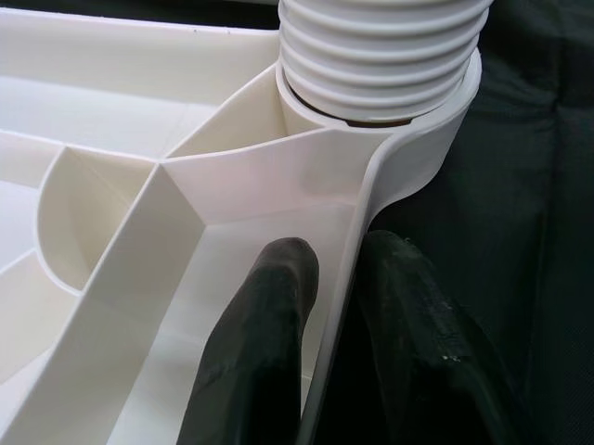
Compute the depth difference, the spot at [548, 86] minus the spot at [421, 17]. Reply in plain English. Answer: Just about 7.8cm.
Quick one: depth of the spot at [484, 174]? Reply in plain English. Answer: 13.8cm or so.
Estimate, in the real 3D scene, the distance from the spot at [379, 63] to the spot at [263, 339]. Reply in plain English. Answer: Looks like 6.6cm.
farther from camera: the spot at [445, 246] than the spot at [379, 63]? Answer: yes
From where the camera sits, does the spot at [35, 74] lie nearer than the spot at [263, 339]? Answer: no
